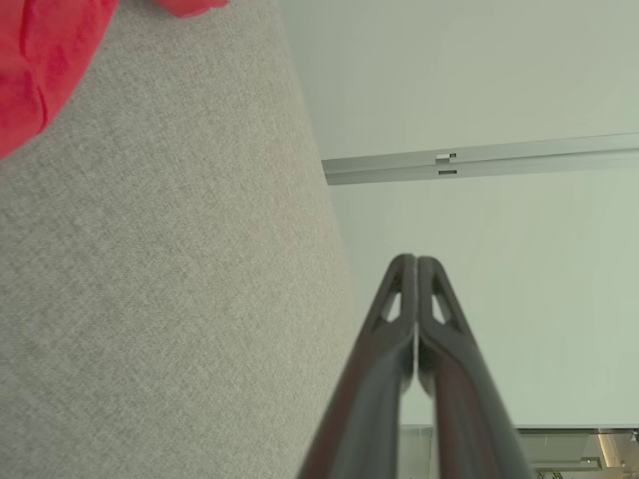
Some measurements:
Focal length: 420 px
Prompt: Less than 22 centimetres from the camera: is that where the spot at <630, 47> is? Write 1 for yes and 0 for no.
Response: 0

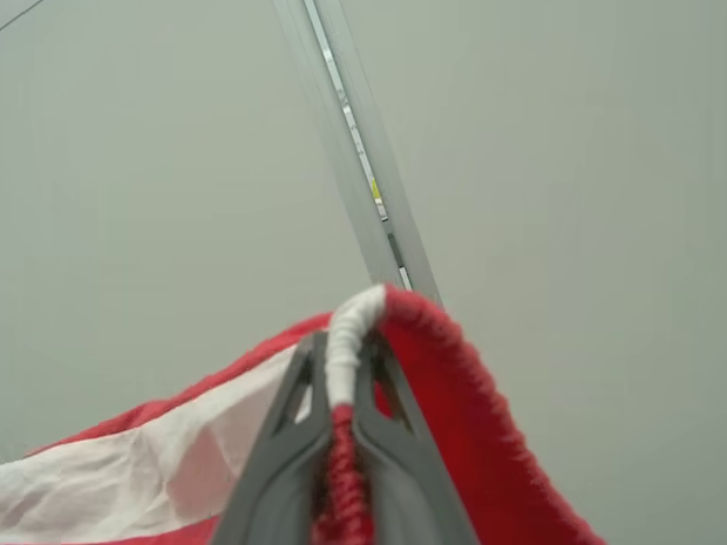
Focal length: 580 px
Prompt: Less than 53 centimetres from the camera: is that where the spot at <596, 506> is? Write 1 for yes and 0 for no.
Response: 0

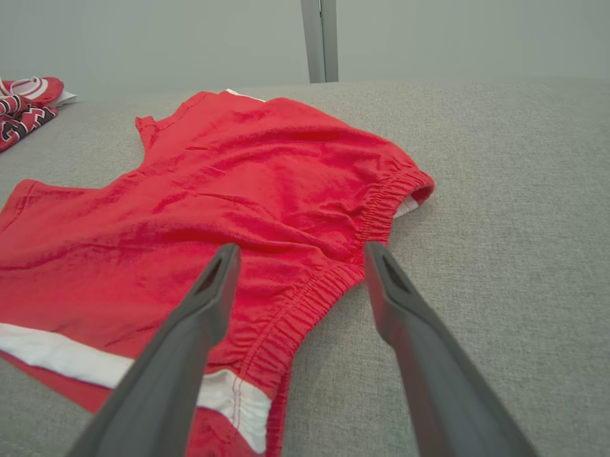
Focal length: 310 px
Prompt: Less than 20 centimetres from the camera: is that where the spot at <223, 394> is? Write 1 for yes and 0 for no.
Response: 1

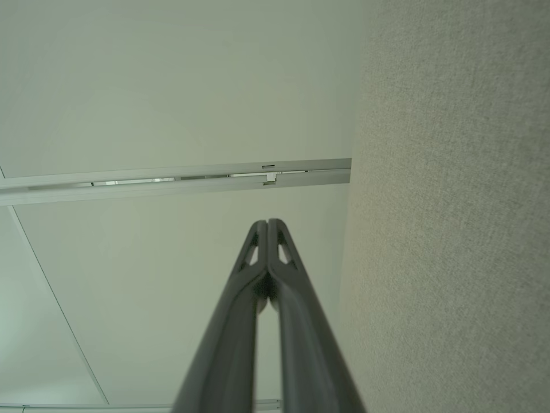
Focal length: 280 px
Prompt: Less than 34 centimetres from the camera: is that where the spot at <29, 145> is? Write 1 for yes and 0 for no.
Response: 0

